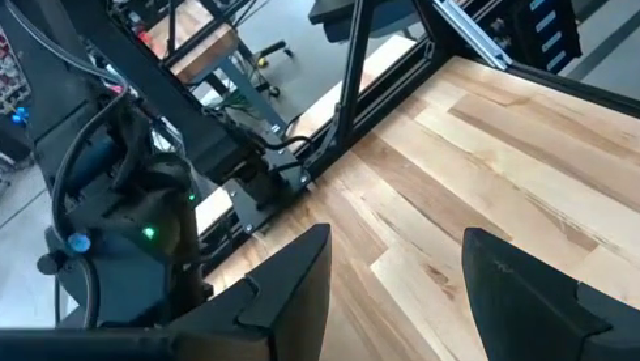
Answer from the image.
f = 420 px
What is the distance between the camera and point <30, 322> (centimetres)? Roughly is fine. Leave out the unit.
Answer:
286
What is the distance between the camera and point <303, 64> (centimetres)? Roughly is fine. Leave out the unit.
Answer:
311
What is the distance between the camera and point <602, 196> (centimetres)? Roughly is fine. Leave out the unit.
Answer:
38
